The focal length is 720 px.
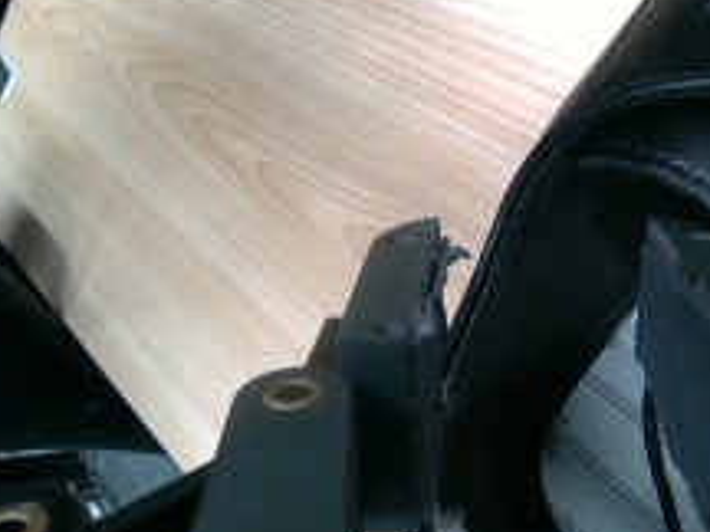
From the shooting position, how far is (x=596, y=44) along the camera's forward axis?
0.681ft

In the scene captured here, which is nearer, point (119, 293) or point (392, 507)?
point (392, 507)

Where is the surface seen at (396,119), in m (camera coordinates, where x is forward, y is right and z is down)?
(0.258, 0.015, -0.053)

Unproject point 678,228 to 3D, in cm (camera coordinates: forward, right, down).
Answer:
(9.4, 4.5, -0.5)

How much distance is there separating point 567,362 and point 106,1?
12.84 inches

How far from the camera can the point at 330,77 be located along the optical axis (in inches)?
11.11

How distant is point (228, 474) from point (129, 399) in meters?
0.301

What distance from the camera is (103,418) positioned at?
1.578ft

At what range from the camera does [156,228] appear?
0.348 meters

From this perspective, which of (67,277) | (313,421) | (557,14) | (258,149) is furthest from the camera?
(67,277)

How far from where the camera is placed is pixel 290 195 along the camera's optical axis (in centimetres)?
29.1

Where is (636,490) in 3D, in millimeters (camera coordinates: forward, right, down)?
(187, 77, 62)

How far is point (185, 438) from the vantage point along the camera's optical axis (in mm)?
320

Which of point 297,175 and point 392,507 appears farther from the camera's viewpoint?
point 297,175

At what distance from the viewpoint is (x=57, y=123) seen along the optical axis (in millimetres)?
418

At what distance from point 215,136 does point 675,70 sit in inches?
10.31

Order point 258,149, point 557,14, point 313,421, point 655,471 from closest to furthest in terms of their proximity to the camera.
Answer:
point 313,421 → point 655,471 → point 557,14 → point 258,149

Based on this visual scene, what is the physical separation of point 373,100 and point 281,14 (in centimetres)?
6.9

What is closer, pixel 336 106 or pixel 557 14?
pixel 557 14

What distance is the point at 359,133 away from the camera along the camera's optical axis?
0.270 metres

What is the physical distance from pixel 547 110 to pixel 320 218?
10.0 cm

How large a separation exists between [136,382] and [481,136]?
0.668 ft

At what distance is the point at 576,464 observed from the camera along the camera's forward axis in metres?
0.199
